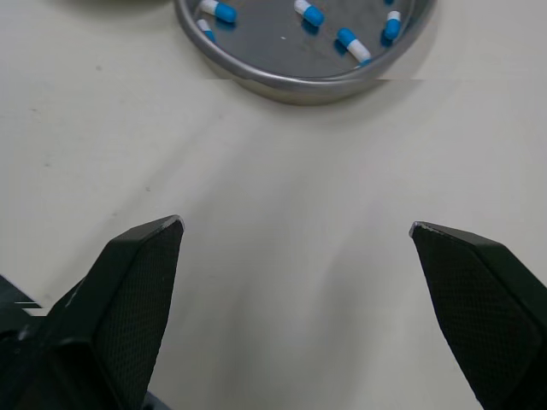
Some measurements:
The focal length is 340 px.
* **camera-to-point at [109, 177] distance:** 0.16 m
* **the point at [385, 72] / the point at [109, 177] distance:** 0.16 m
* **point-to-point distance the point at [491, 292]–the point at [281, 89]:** 0.13 m
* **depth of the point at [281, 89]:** 0.16 m
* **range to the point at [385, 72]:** 0.20 m
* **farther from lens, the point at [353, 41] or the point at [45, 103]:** the point at [353, 41]
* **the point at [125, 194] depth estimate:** 0.16 m
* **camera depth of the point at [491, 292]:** 0.07 m
